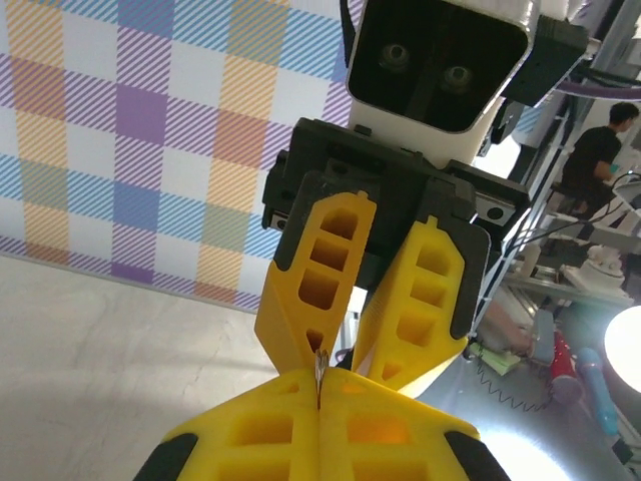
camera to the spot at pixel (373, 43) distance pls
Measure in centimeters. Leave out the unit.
11.3
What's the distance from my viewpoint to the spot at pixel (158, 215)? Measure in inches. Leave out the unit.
30.0
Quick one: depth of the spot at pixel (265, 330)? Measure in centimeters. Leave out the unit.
12.1
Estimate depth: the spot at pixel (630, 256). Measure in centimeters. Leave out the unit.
113.8
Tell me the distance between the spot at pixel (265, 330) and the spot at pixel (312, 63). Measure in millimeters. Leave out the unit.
603
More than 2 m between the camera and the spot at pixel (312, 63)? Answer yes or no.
no
